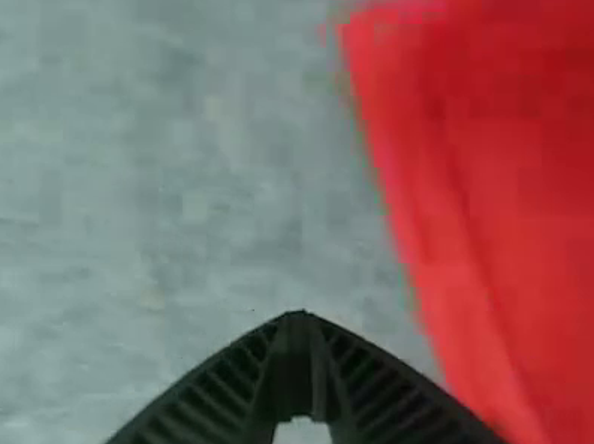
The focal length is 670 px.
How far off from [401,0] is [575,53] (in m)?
0.052

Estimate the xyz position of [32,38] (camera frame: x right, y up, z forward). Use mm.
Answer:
(-85, 59, 225)

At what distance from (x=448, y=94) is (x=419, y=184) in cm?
2.8

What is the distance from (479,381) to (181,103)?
0.126 meters

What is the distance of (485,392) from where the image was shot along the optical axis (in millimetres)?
201

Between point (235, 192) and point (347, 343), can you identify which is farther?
point (235, 192)

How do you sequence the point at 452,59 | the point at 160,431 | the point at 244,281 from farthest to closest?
the point at 244,281 > the point at 452,59 > the point at 160,431

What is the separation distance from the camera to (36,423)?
0.769 ft

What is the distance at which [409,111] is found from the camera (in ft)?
0.652

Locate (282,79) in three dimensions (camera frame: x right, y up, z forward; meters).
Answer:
(-0.005, 0.044, 0.210)

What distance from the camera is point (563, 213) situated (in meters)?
0.194

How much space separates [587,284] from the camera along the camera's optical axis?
195mm

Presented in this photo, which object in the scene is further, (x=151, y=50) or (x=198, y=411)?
(x=151, y=50)

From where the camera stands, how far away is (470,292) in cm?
19.9

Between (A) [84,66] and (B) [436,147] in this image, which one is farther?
(A) [84,66]

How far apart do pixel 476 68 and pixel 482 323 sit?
76 millimetres

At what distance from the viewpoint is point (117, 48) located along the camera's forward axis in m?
0.219

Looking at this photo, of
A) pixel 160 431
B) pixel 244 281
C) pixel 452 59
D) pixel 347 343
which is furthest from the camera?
pixel 244 281

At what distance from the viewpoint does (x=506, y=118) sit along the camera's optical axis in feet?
0.637

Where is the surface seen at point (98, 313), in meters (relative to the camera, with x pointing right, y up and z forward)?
(-0.065, -0.030, 0.227)

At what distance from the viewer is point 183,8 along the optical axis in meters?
0.215

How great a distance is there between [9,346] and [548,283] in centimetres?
17.6

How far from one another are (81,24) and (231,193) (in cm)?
7.2
